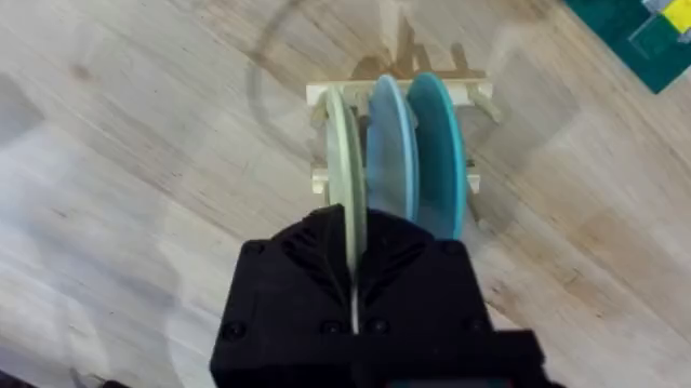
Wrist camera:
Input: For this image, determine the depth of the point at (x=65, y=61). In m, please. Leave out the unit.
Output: 0.281
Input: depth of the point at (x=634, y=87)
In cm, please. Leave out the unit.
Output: 27.2
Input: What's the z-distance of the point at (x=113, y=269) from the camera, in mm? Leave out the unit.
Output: 366
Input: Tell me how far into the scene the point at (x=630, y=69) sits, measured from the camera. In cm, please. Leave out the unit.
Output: 26.6
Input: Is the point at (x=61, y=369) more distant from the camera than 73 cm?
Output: no
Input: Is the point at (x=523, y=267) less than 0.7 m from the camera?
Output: yes
